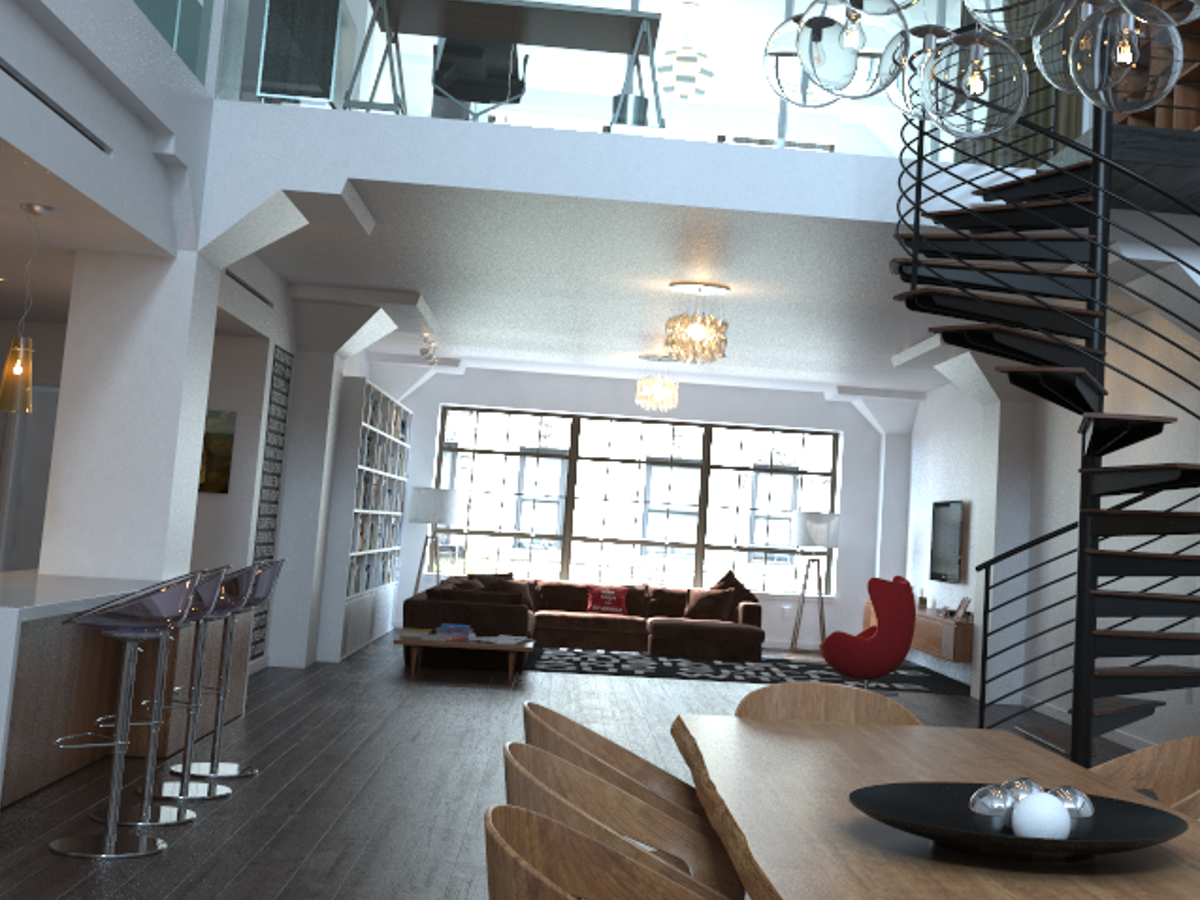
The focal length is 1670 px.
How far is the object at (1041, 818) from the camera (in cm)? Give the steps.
Edge pixels: (1011, 819), (1071, 819)
Real size ≈ 10.3 cm
Size in the image = 1071 - 1011 = 60 px
Distance from the camera = focal length · real size / size in the image = 1670 · 10.3 / 60 = 286.7 cm
